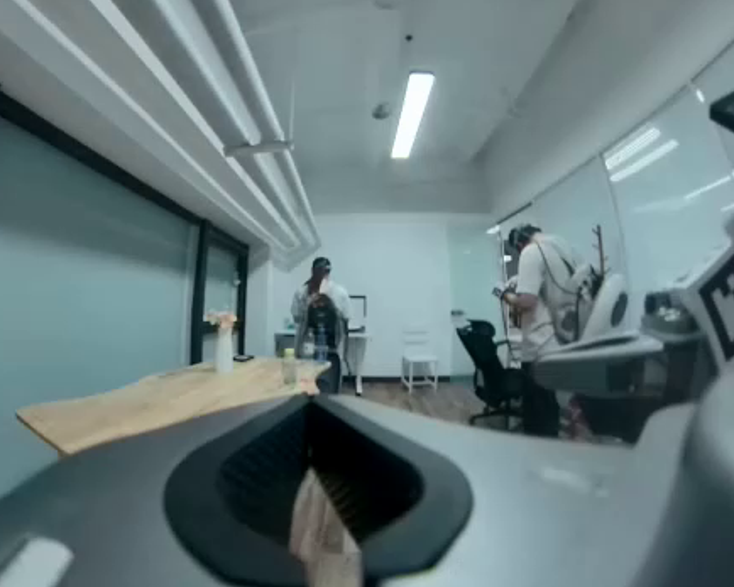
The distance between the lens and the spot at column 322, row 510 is 1.2m.
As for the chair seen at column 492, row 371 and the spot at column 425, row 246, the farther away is the spot at column 425, row 246.
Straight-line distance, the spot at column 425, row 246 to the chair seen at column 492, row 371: 2.4m.
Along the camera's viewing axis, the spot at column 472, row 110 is 2.8m out.
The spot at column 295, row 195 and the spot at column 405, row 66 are 1.8m apart.
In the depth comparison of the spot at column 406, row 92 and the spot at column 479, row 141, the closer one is the spot at column 406, row 92.
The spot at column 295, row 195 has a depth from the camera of 1.9m.
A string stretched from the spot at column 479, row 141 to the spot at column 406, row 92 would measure 2.2m.
